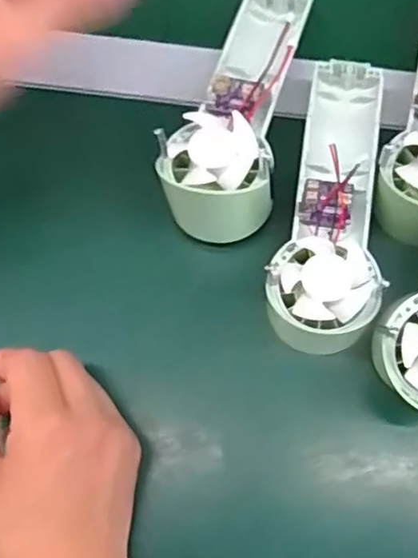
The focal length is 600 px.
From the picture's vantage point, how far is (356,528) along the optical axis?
1.663 feet

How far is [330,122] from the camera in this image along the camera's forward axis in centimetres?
37.5

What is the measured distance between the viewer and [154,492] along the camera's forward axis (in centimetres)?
56.7

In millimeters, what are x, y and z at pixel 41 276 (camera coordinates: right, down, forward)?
(-107, 2, 412)

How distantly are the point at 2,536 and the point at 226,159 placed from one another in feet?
0.715

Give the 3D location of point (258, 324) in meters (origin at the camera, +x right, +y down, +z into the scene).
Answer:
(0.036, 0.034, 0.423)

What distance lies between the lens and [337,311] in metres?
0.313

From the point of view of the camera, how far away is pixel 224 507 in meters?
0.561

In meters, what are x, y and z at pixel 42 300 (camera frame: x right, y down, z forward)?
(-0.109, 0.018, 0.418)

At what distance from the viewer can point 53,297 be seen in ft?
1.375

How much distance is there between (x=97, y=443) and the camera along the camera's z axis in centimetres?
29.0

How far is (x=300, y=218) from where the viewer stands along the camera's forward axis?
1.132 feet

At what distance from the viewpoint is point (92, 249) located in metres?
0.410

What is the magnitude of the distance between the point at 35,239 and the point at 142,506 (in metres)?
0.296
